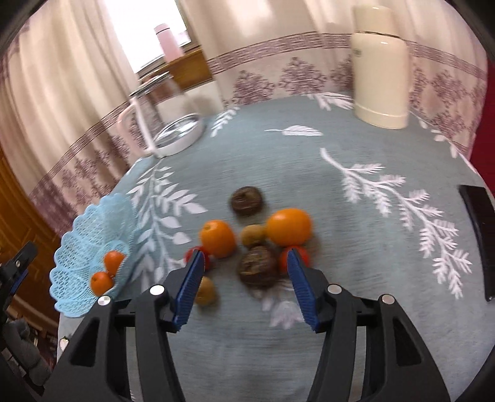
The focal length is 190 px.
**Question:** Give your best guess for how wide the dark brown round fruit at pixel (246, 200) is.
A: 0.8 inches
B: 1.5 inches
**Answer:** B

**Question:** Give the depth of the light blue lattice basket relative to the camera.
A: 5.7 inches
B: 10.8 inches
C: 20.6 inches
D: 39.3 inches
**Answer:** B

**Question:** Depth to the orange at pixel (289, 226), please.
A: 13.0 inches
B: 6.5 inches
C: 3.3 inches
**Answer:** B

